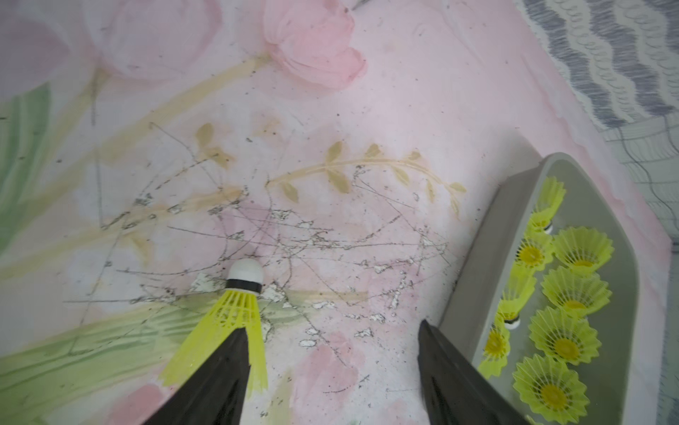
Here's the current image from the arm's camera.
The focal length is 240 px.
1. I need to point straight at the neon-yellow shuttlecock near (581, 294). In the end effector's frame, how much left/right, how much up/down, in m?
0.336m right and 0.157m down
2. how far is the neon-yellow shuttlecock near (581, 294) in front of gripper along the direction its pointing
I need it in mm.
approximately 175mm
